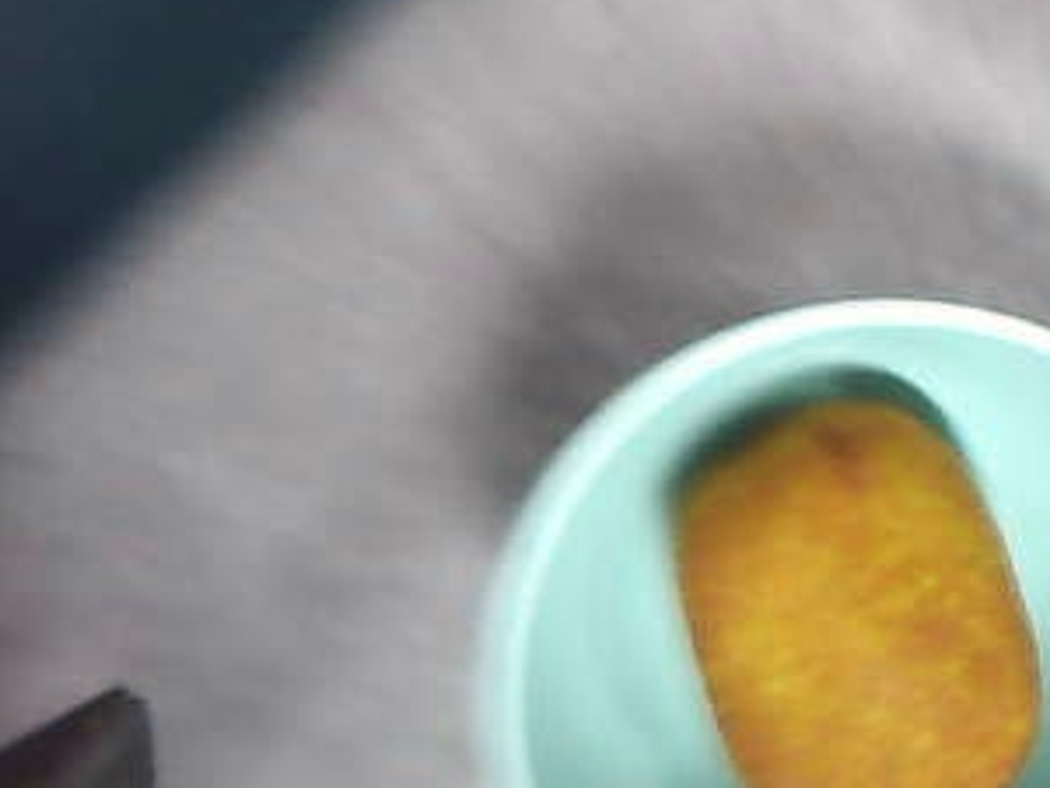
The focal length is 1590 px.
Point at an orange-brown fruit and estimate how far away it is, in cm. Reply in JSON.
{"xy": [845, 576], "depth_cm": 25.2}
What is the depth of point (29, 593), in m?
0.299
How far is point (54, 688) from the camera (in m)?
0.301
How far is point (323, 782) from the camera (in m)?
0.302
